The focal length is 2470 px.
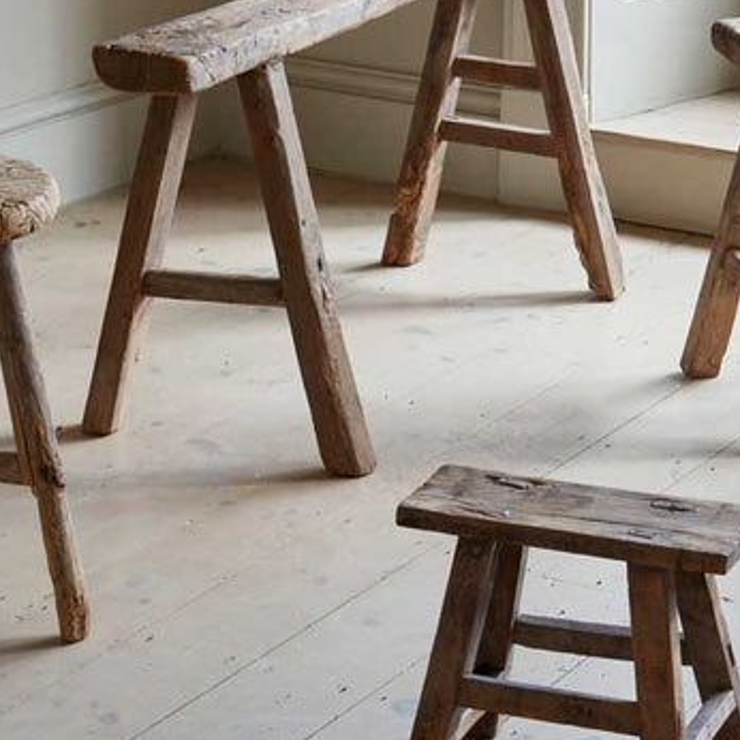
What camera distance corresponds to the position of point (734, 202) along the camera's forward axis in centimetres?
406

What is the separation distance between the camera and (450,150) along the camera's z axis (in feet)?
17.6

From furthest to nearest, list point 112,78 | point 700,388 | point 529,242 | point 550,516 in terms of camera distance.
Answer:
point 529,242 > point 700,388 > point 112,78 > point 550,516

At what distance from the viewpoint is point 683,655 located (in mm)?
2818

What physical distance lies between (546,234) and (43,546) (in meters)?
1.86

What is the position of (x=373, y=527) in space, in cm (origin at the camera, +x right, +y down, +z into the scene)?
(0, 23, 359)

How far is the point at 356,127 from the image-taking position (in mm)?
5486

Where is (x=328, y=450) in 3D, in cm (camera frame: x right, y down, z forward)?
(-6, 12, 377)

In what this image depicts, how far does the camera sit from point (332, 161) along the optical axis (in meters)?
5.54

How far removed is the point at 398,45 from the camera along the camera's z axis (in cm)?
540

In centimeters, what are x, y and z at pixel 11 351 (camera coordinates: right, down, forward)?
(-46, -2, 317)

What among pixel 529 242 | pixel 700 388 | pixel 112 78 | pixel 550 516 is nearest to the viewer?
pixel 550 516

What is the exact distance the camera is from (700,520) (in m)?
2.75

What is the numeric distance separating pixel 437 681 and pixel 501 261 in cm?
217

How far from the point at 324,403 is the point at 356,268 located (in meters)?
1.10

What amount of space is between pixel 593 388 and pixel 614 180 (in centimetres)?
104

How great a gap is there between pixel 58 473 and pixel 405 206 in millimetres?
1719

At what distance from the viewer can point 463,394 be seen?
413 cm

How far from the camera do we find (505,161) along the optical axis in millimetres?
5209

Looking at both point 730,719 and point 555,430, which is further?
point 555,430

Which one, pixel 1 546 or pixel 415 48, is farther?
pixel 415 48

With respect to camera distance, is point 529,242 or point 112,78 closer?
point 112,78

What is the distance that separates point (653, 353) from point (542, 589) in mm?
1042
